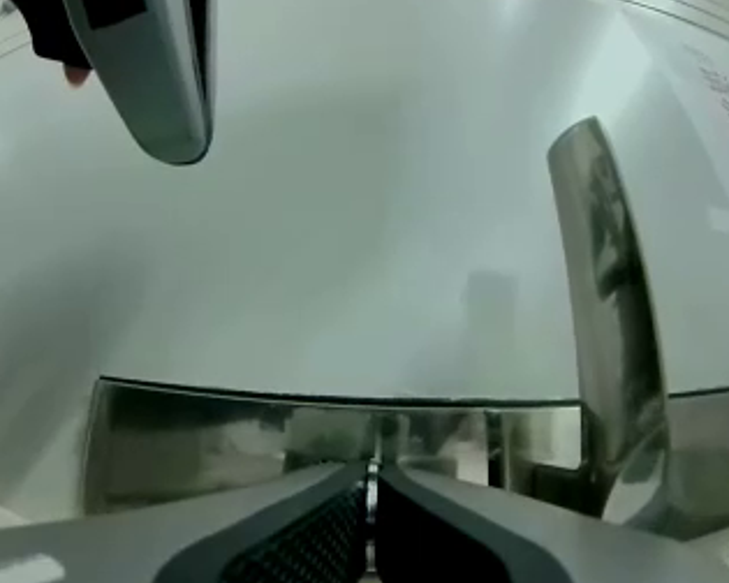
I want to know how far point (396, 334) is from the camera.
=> Approximately 5.9in.
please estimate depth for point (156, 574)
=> About 2.0in.
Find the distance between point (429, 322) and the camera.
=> About 6.0in.
